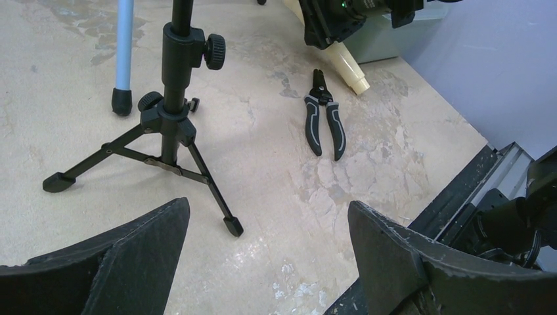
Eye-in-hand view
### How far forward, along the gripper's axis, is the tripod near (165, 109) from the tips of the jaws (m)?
Roughly 0.088 meters ahead of the tips.

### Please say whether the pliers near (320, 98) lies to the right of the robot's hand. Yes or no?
Yes

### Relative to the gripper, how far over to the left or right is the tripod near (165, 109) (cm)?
That's 8.0 centimeters left.

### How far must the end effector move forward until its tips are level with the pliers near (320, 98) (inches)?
Around 10.9 inches forward.

